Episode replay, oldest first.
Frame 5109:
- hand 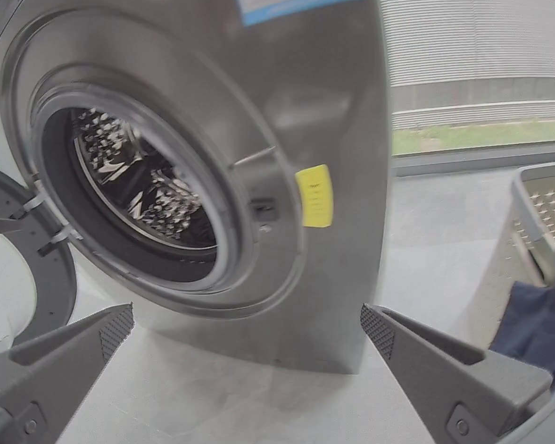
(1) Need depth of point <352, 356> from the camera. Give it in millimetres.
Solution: About 393 millimetres
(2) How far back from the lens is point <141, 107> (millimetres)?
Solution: About 156 millimetres
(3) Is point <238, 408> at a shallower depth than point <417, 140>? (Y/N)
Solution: Y
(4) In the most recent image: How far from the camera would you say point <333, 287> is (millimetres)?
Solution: About 250 millimetres
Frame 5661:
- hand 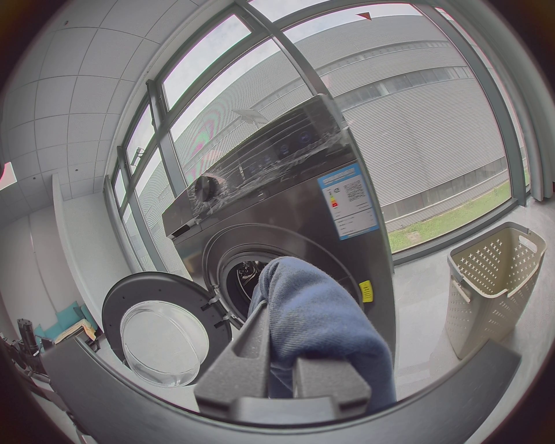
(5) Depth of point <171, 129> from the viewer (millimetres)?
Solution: About 1308 millimetres
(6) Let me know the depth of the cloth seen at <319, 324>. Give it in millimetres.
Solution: About 56 millimetres
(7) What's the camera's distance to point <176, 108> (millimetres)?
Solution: About 1163 millimetres
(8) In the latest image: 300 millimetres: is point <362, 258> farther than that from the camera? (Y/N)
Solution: N
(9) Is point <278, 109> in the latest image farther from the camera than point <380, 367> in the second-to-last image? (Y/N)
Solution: Y
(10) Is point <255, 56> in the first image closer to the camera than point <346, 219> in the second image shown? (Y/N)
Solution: Y
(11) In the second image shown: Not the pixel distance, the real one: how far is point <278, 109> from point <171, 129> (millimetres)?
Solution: About 1321 millimetres
